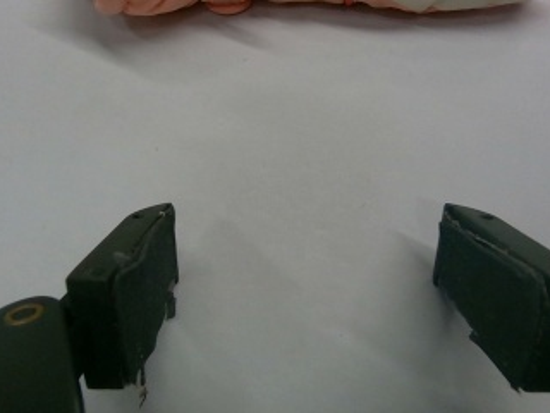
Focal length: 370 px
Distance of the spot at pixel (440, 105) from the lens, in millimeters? About 151 mm
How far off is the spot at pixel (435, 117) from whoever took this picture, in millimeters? About 148 mm
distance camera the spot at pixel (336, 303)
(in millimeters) About 112 mm
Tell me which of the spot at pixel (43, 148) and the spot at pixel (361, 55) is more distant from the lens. The spot at pixel (361, 55)
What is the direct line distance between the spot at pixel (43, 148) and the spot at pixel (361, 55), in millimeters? About 134 mm
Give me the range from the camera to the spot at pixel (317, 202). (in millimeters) About 129 mm
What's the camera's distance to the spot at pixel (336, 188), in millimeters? About 132 mm
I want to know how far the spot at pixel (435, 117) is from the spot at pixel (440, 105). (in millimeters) About 7 mm
